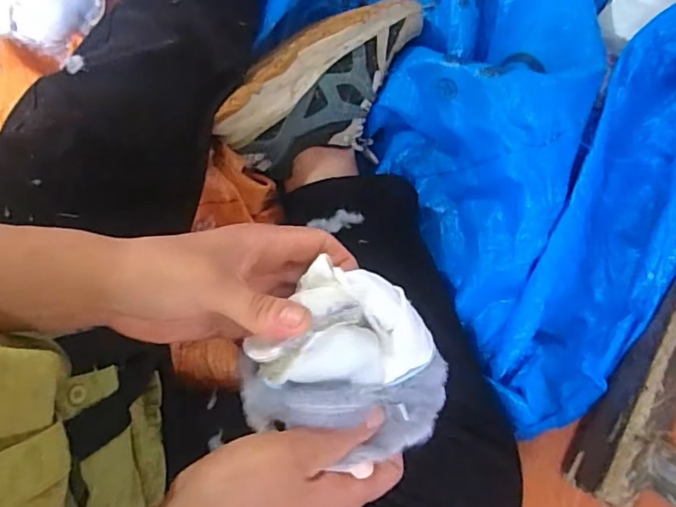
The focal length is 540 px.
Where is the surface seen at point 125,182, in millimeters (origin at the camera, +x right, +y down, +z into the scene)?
(-184, -62, 461)

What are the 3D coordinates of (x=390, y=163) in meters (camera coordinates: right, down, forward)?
(0.060, -0.106, 0.624)

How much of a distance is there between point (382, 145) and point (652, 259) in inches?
11.90

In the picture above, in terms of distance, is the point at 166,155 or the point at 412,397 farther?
the point at 166,155

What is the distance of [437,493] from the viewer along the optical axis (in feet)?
1.496

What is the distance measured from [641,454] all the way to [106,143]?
533 mm

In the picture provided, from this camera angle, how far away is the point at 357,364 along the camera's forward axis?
280 millimetres

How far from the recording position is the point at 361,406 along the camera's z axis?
280 mm

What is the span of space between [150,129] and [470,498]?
416 millimetres

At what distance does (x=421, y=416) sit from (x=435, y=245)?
32.4cm

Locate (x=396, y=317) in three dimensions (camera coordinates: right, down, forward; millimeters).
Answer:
(33, 35, 305)

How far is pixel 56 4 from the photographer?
565 millimetres

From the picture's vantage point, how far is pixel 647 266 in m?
0.545

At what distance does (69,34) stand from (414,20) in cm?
39.0

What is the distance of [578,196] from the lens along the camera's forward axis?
0.532 metres

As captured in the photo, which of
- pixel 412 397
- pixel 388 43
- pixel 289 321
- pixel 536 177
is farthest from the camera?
pixel 388 43

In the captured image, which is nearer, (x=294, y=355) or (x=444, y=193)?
(x=294, y=355)

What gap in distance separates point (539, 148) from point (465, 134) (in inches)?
2.94

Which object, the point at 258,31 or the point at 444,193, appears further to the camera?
the point at 444,193

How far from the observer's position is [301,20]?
0.626 m

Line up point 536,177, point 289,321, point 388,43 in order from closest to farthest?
point 289,321 < point 536,177 < point 388,43

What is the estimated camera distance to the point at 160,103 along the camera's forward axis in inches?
18.87

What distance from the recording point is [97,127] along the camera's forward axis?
0.459 metres
